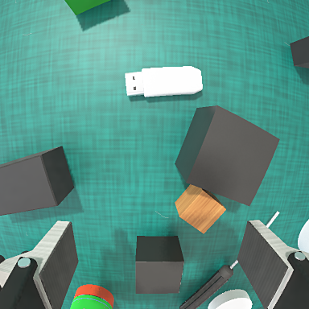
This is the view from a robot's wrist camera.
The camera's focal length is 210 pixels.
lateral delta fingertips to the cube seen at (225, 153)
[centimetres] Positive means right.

3.7

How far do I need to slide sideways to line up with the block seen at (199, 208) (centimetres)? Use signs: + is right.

3.1

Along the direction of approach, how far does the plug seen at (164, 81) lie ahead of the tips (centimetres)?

6.5

